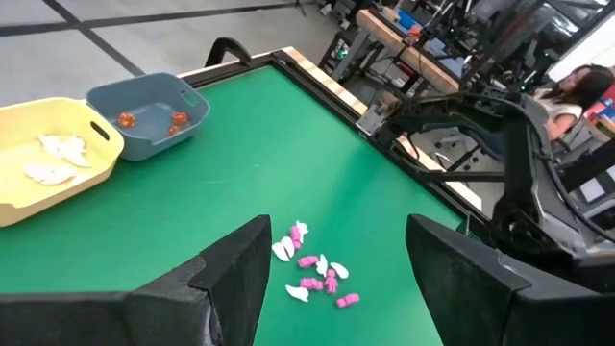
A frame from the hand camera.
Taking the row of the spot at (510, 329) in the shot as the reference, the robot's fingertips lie above it.
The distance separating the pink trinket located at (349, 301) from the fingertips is 38.8 cm.
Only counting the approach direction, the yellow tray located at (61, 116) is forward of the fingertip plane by 26.6 cm.
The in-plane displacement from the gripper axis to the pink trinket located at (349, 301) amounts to 4.5 cm to the right and 27.5 cm down.
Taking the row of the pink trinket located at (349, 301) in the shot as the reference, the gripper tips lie above it.
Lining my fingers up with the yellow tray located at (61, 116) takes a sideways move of 30.5 cm to the left.
